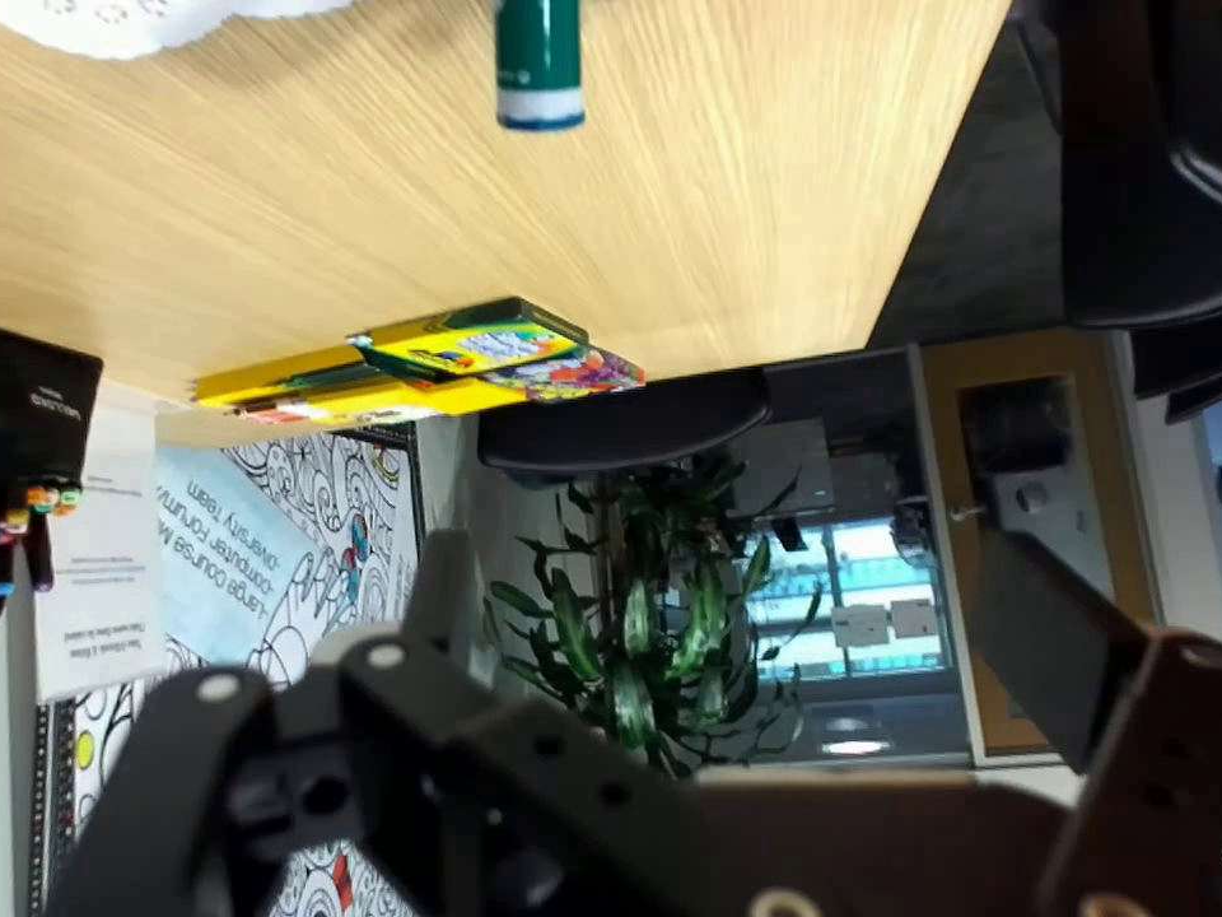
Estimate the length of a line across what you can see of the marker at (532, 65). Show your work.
True size ≈ 1.8 cm
Opposite edges: (495, 66), (580, 64)
Size in the image = √((580 - 495)² + (66 - 64)²) = 85 px
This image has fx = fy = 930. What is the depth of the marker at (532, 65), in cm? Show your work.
Depth = focal length · true size / size in the image = 930 · 1.8 / 85 = 19.7 cm
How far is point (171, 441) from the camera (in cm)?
118.7
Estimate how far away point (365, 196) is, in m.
0.517
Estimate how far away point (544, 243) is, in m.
0.626
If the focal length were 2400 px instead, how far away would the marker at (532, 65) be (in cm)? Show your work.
Depth = focal length · true size / size in the image = 2400 · 1.8 / 85 = 50.8 cm
